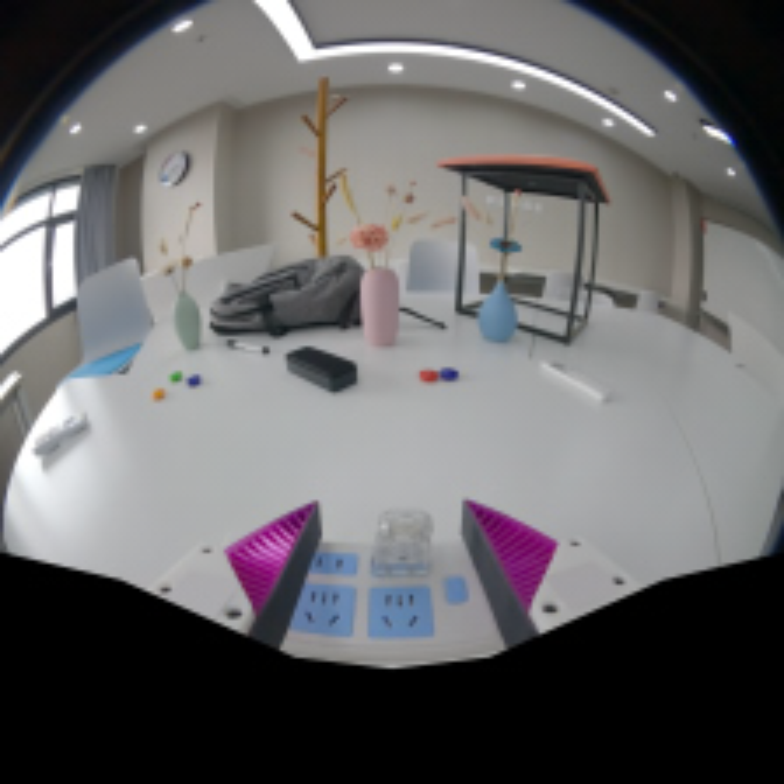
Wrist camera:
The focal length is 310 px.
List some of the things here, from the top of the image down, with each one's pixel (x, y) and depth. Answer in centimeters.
1. pink vase: [379, 288]; 56.7 cm
2. gray backpack: [309, 292]; 69.0 cm
3. green vase: [187, 313]; 60.1 cm
4. blue vase: [498, 316]; 61.7 cm
5. black case: [316, 365]; 45.9 cm
6. clear plastic block: [404, 537]; 15.1 cm
7. white blue power strip: [446, 614]; 14.0 cm

